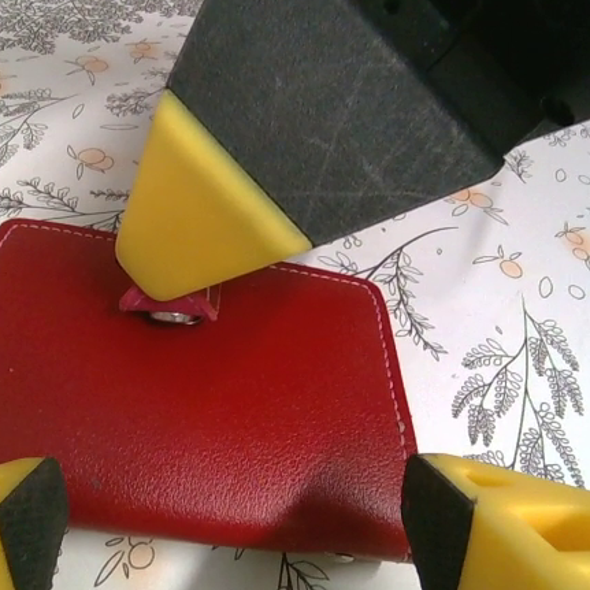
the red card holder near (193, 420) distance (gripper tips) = 2.1 centimetres
